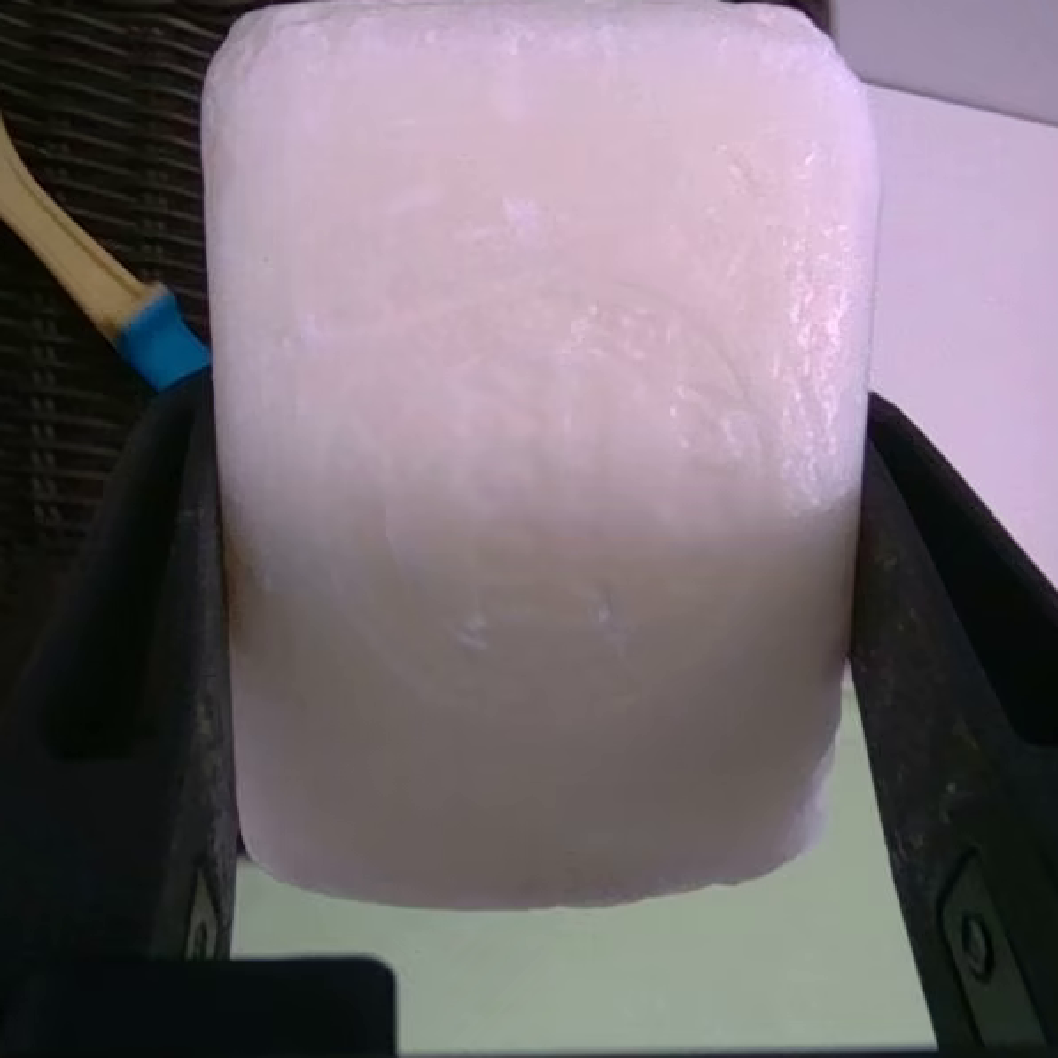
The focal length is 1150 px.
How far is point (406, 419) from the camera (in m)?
0.106
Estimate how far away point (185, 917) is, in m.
0.082
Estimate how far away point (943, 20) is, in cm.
29.1
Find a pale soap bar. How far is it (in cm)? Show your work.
Position in the image: (541, 186)
Edge pixels: (220, 459), (861, 441)
Size in pixels = sqrt((861 - 220)^2 + (459 - 441)^2) = 641 px
True size: about 6.2 cm
Distance = focal length * true size / size in pixels = 1150 * 6.2 / 641 = 11.1 cm
